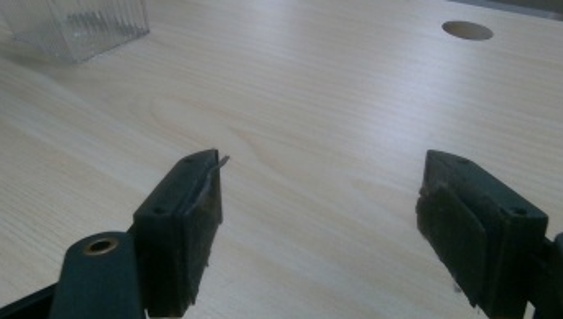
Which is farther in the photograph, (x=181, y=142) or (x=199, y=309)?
(x=181, y=142)

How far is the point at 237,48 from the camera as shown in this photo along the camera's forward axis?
1.044 feet

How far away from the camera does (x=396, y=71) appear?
11.45 inches

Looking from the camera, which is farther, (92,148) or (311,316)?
(92,148)

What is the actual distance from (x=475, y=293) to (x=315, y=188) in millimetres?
123

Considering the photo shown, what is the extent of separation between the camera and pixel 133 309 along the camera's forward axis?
51mm

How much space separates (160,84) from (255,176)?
4.89 inches

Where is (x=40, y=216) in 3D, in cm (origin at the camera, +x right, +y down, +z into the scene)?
(-12.1, 2.8, 18.1)

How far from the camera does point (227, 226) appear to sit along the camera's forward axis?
0.176 metres

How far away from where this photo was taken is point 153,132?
0.230 meters

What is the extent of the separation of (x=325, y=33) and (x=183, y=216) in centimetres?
31.3

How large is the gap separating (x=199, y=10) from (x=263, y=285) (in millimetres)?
327

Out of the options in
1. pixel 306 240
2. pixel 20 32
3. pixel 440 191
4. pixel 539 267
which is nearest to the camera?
pixel 539 267

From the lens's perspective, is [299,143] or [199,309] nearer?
[199,309]

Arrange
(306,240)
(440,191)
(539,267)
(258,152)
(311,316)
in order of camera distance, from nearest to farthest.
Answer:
(539,267) → (440,191) → (311,316) → (306,240) → (258,152)

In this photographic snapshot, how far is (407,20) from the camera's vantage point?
1.226ft

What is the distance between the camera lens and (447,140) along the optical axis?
8.88 inches

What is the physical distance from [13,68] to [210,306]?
27.1cm

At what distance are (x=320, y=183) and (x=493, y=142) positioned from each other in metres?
0.119

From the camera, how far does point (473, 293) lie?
7.5cm

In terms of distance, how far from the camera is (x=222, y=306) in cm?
14.7

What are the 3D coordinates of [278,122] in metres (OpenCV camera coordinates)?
(-0.002, -0.025, 0.238)

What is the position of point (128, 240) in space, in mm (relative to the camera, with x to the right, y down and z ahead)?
(-28, 15, 66)
